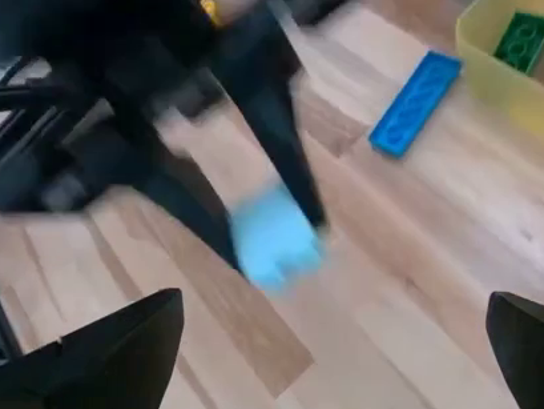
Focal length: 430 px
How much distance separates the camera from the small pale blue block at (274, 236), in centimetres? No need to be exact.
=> That's 17 cm.
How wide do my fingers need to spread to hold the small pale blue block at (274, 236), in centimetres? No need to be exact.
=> Somewhere near 3 cm.
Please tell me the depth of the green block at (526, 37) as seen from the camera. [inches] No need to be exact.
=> That's 13 in.
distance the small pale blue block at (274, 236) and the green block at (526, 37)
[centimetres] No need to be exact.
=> I get 30 cm.
